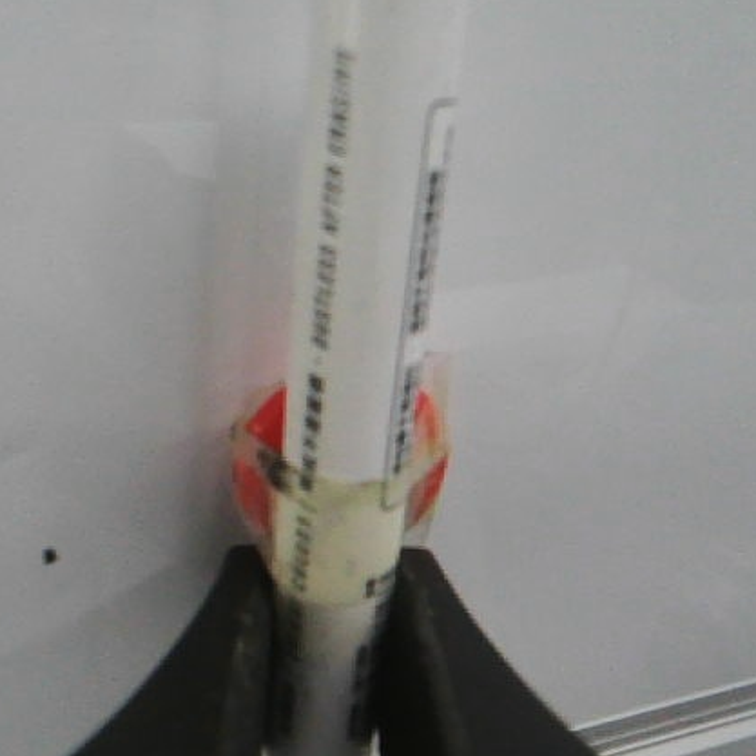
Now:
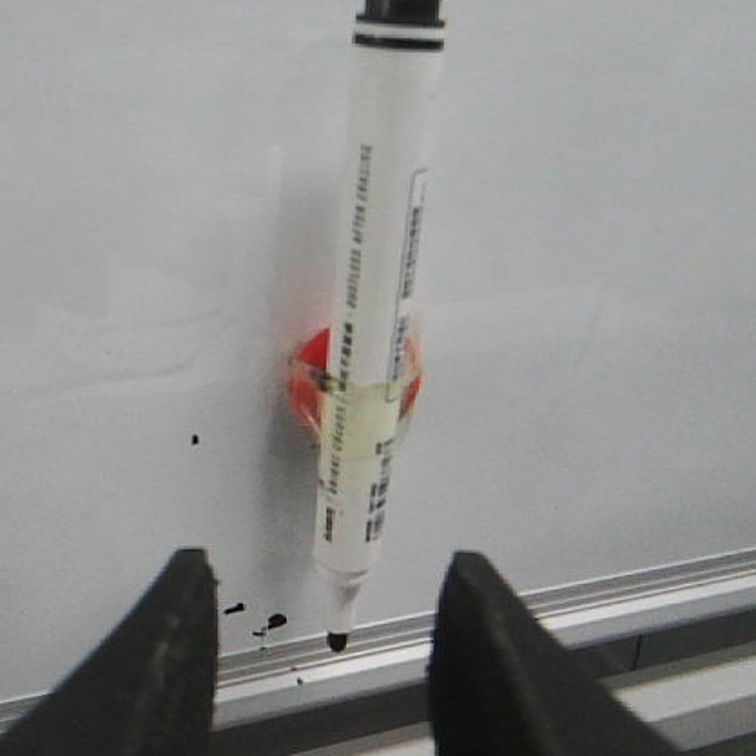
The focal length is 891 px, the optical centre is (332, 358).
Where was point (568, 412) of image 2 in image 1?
[651, 482]
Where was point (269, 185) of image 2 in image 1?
[187, 141]
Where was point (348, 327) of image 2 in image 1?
[316, 382]
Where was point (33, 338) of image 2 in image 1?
out of view
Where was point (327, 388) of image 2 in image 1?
[282, 485]
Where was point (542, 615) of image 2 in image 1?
[608, 752]
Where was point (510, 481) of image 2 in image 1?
[564, 579]
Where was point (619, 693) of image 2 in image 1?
out of view
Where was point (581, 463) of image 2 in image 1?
[665, 551]
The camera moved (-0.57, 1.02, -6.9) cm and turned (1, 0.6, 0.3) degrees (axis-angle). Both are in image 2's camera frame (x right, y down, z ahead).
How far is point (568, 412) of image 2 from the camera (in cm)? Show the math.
Same point in image 1: (651, 482)
Lens distortion: small
Without the rotation = (651, 482) rotated by (-1, -0.6, -0.3) degrees = (642, 496)
Parallax in y = 496 - 412 = 84 px
Pixels from centre = 496 - 358 = 138 px
Depth = (focal length * move down - pixels from centre * move ahead) / parallax = (891 * 1.02 - 138 * (-6.9)) / 84 = (908.82 - (-952.2)) / 84 = 1861.02 / 84 = 22.2 cm
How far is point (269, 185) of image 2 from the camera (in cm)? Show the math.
Same point in image 1: (187, 141)
Lens distortion: small
Without the rotation = (187, 141) rotated by (-1, -0.6, -0.3) degrees = (177, 158)
Parallax in x = 177 - 269 = -92 px
Pixels from centre = 177 - 332 = -155 px
Depth = (focal length * move right - pixels from centre * move ahead) / parallax = (891 * (-0.57) - (-155) * (-6.9)) / (-92) = (-507.87 - 1069.5) / (-92) = -1577.37 / (-92) = 17.1 cm
